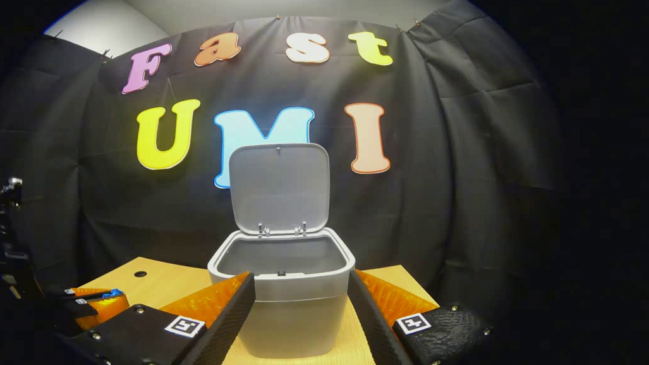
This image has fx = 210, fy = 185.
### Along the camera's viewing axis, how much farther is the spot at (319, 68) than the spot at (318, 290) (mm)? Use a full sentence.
The spot at (319, 68) is farther from the camera than the spot at (318, 290) by 491 mm.

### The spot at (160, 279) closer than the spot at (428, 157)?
Yes

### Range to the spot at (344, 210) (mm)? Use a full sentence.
The range from the camera to the spot at (344, 210) is 710 mm.

